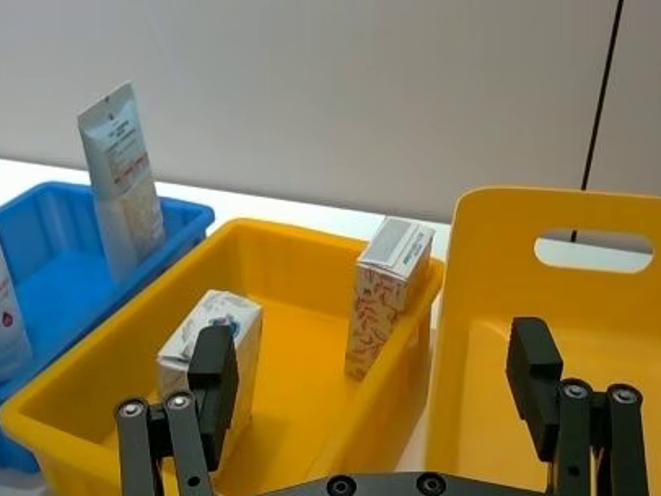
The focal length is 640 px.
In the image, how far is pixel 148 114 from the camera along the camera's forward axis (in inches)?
25.47

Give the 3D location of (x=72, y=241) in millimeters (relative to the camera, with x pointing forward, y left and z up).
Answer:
(564, 225, 5)

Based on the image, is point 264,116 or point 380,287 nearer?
point 380,287

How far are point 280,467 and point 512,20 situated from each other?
1.184 ft

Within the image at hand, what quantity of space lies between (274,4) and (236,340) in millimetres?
332

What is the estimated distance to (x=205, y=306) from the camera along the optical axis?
33.5cm

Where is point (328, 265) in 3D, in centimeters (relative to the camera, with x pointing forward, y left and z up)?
(47.0, 0.2, -1.3)

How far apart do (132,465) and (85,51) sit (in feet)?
1.89

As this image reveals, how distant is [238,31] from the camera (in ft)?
1.85

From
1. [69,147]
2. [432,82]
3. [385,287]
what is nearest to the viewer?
[385,287]

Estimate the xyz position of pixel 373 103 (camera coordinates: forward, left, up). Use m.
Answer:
(0.558, -0.037, 0.125)

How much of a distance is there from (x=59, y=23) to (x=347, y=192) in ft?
1.04

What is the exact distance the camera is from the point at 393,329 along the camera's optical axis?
0.40m

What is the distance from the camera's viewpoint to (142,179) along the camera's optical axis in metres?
0.44

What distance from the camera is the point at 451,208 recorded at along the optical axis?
59.1cm

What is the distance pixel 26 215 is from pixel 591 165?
464 millimetres

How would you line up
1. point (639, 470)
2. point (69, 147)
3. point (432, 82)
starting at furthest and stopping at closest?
point (69, 147), point (432, 82), point (639, 470)

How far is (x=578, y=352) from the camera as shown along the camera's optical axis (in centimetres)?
44.8

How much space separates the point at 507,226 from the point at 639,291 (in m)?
0.11

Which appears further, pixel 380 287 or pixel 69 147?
pixel 69 147

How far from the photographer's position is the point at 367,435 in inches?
13.48

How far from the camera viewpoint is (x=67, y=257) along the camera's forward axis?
562 mm
